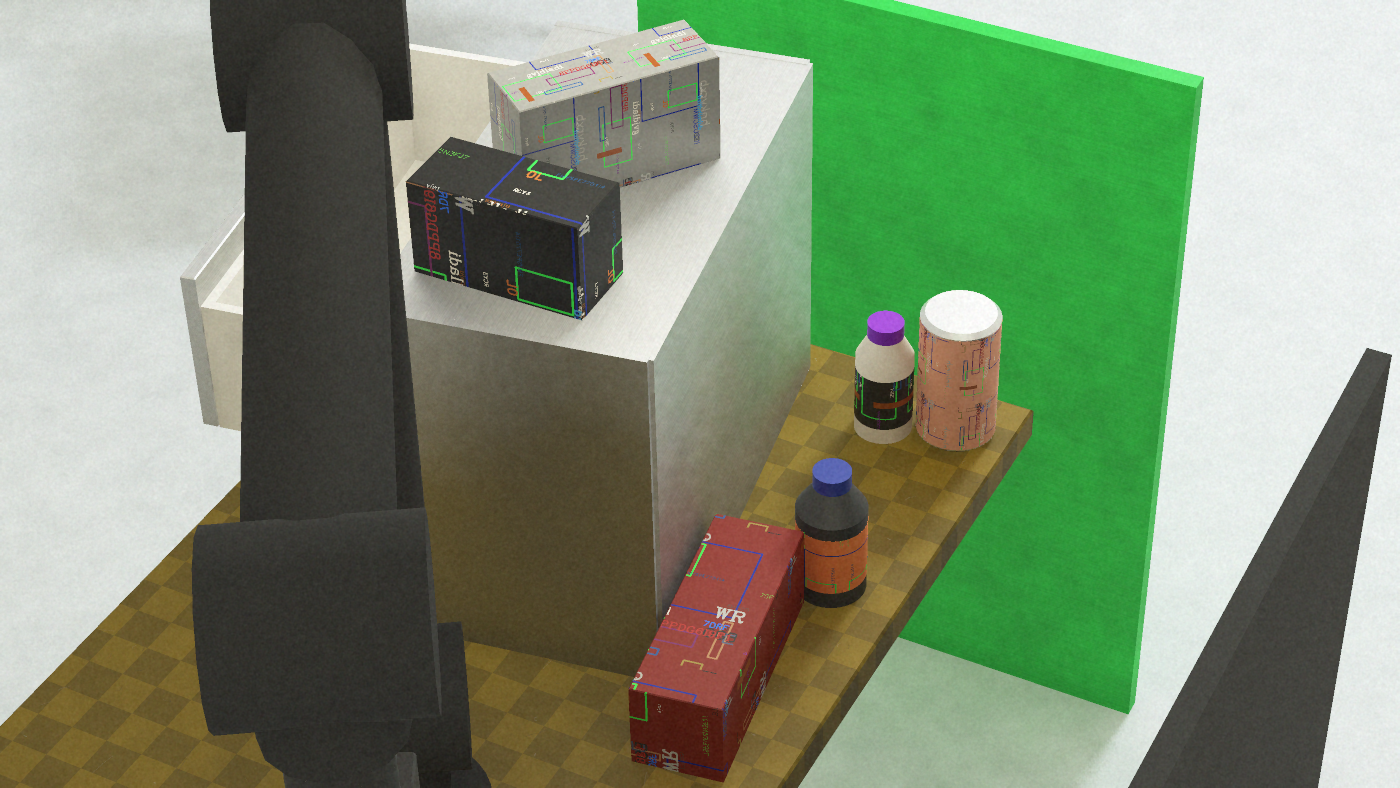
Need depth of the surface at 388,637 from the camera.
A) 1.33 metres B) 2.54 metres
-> A)
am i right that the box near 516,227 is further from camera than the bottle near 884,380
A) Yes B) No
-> B)
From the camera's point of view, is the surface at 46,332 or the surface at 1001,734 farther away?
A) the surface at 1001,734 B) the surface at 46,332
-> B)
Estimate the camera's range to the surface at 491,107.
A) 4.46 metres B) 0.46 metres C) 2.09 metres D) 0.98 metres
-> C)
